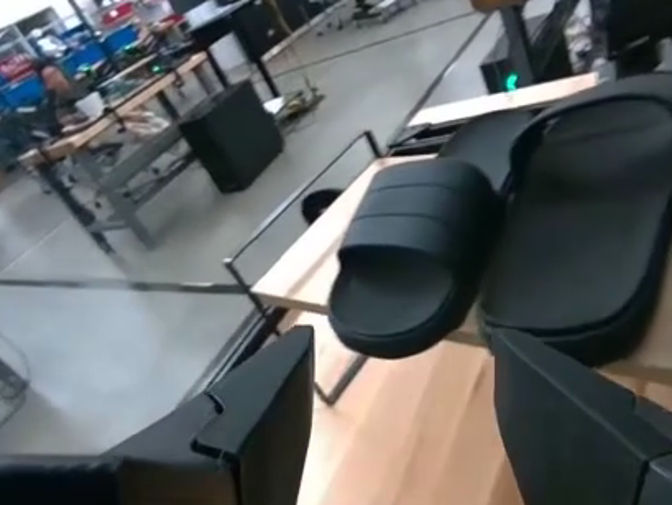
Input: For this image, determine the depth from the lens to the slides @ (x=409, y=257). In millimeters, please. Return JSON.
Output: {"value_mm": 310}
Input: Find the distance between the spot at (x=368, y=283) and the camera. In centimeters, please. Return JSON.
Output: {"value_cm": 33.0}
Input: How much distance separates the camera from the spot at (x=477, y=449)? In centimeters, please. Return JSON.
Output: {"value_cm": 40.4}
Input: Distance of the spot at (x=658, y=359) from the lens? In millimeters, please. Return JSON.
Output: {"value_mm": 224}
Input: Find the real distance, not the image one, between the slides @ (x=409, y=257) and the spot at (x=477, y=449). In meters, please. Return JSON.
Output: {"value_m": 0.189}
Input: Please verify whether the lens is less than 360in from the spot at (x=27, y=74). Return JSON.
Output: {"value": true}
